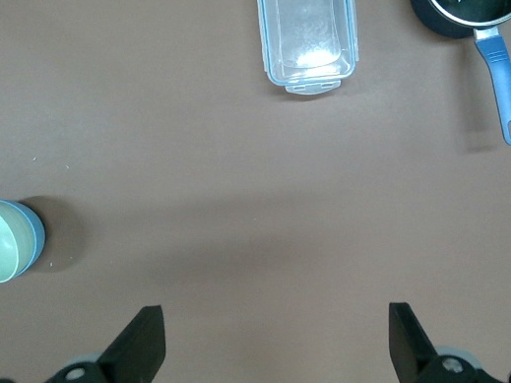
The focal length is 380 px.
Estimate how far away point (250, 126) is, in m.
0.637
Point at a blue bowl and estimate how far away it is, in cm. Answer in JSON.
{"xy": [35, 234], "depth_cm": 61.8}
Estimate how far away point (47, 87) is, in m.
0.640
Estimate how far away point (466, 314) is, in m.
0.653
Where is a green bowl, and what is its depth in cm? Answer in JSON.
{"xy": [0, 241], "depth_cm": 58.9}
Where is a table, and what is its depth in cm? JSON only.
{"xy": [277, 334], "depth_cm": 66.4}
